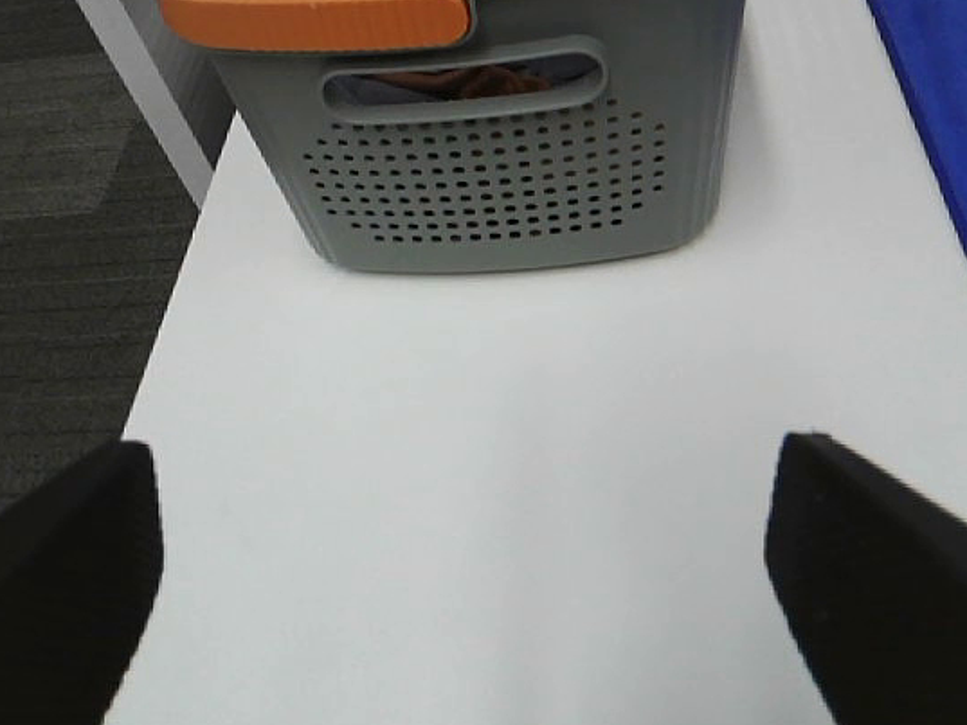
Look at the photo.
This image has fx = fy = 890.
How does the arm need to move the fingertips, in the gripper frame, to reach the orange handle @ (305, 11) in inches?
Answer:
2.2 in left, 1.7 in up and 9.6 in forward
